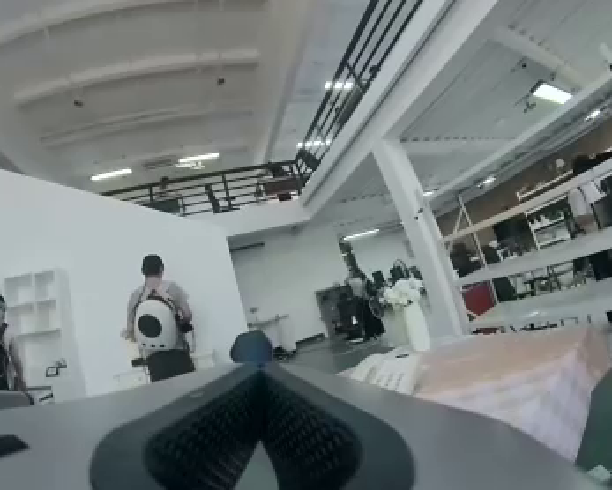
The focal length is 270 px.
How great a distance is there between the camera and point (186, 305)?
1969 millimetres

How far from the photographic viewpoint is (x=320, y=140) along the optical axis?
433.0 cm

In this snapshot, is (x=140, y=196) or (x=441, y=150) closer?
(x=441, y=150)

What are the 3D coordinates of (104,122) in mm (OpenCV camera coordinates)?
(-4490, -2809, 4643)

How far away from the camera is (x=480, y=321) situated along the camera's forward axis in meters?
2.297

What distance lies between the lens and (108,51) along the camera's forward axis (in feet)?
10.953

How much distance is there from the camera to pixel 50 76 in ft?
10.096

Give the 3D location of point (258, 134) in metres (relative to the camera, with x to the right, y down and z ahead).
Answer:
(-1.193, -2.883, 6.520)

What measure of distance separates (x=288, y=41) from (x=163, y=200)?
11.834ft

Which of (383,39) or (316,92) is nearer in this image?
(383,39)

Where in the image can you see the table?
(529, 381)

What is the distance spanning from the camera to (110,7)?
100.64 inches

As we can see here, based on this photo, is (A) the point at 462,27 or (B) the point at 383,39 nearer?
(A) the point at 462,27

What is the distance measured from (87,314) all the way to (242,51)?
5.470 m

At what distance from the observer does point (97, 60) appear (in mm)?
3373

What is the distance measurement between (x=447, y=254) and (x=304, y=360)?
9.860 feet

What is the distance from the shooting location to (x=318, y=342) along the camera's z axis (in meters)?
5.340

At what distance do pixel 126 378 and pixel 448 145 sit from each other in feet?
16.403
